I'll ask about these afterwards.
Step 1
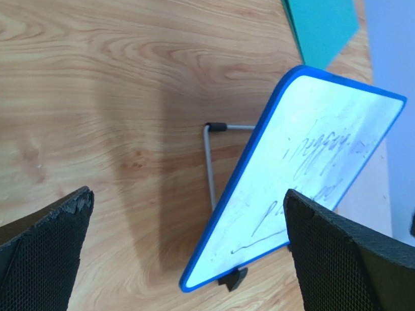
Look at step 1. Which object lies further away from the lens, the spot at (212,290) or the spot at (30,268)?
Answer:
The spot at (212,290)
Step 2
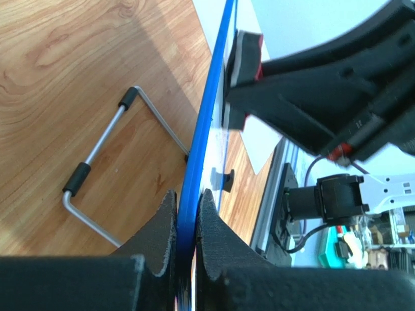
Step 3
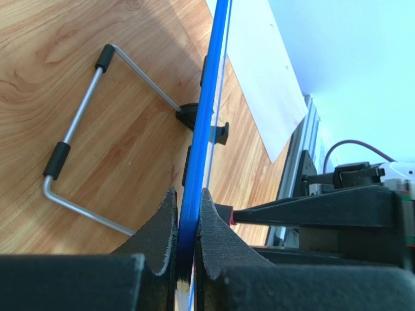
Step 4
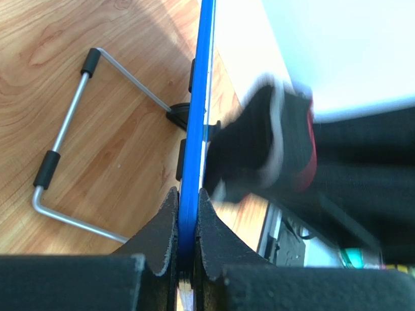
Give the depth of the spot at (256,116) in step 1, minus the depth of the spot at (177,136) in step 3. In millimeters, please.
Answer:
75 mm
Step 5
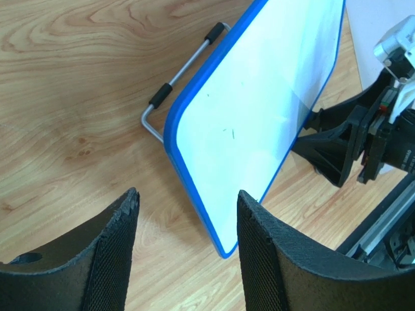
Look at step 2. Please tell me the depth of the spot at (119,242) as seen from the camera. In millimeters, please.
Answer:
Roughly 275 mm
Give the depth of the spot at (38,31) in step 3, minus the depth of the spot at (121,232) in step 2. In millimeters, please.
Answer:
-41 mm
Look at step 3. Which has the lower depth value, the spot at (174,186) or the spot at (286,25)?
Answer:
The spot at (174,186)
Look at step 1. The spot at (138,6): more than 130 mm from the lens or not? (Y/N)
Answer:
Y
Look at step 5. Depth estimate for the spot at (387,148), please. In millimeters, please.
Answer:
Roughly 323 mm
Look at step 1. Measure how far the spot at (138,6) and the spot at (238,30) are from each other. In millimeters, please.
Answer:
Roughly 154 mm
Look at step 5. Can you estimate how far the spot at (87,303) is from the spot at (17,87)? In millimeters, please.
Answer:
Roughly 237 mm
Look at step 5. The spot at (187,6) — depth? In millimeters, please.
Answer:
Roughly 345 mm
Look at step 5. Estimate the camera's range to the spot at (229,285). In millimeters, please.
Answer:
Roughly 361 mm
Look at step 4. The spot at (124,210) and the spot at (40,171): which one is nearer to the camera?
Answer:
The spot at (40,171)
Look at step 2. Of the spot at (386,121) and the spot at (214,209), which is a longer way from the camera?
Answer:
The spot at (386,121)
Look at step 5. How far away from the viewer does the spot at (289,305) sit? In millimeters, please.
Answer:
Roughly 69 mm
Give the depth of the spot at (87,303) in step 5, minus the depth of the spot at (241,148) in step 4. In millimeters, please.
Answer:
-57 mm
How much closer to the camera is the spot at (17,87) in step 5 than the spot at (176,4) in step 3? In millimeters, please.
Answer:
155 mm
